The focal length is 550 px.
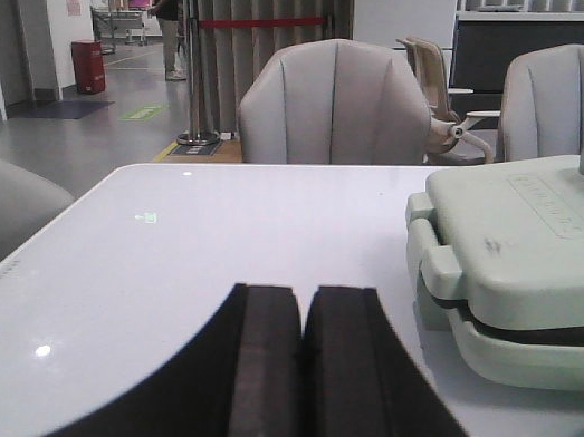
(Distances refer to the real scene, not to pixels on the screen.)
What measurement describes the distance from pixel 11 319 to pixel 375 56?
45.13 inches

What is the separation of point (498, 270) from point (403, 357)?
0.949 feet

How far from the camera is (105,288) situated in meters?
0.55

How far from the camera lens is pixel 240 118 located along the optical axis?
54.95 inches

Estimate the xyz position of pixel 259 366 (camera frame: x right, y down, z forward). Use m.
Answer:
(-0.005, 0.023, 0.088)

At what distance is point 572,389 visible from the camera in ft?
1.19

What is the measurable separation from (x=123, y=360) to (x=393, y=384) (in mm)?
401

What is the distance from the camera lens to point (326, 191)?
82.5 cm

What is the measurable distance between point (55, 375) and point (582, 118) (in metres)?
1.33

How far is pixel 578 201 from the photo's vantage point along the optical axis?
43.2cm

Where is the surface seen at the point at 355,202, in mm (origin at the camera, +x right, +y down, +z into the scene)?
(91, -23, 777)

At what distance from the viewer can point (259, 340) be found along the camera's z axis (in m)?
0.10

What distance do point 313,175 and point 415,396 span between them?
822mm

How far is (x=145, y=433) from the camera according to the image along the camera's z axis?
6.8cm

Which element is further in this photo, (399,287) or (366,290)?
(399,287)

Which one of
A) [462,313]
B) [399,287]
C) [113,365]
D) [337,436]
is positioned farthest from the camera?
[399,287]

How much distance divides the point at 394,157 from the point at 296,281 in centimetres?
90.0

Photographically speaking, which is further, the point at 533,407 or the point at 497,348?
the point at 533,407

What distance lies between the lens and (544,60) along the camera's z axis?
130.1 centimetres

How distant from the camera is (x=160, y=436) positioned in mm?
68

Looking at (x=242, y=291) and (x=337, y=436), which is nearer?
(x=337, y=436)

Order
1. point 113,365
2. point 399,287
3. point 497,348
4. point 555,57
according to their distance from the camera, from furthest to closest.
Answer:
point 555,57, point 399,287, point 113,365, point 497,348

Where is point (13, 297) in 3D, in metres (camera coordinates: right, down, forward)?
(-0.266, 0.075, 0.539)
